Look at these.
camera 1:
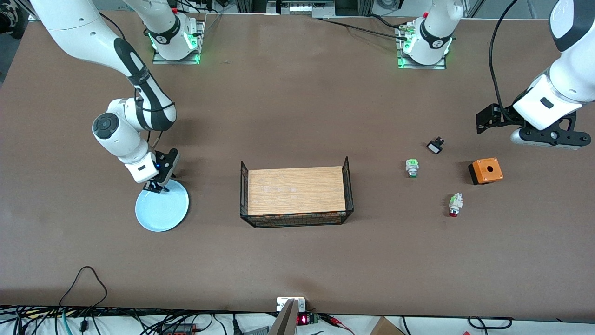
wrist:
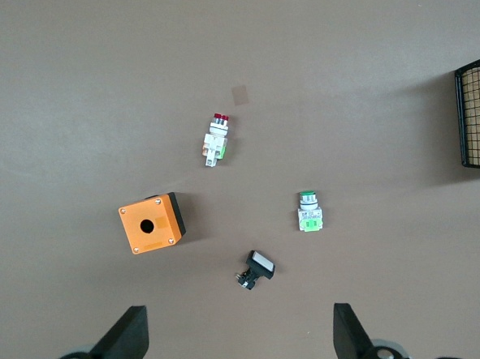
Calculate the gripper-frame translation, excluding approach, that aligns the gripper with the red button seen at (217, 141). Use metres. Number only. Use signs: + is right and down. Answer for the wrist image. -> (-0.060, -0.113)
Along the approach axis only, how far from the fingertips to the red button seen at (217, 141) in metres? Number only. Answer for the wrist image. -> 0.332
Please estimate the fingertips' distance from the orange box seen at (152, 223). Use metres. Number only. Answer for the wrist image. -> 0.356
